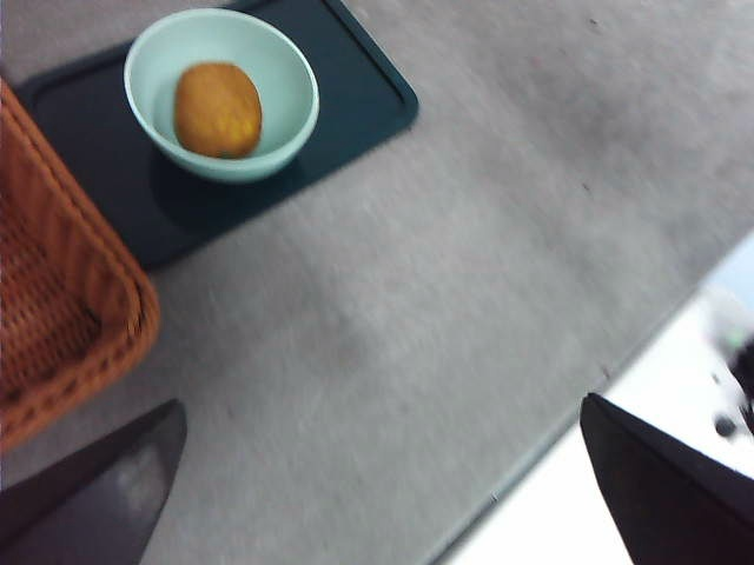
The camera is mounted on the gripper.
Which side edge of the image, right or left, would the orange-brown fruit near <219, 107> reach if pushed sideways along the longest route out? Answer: Right
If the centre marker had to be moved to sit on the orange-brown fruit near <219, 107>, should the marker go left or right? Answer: Left
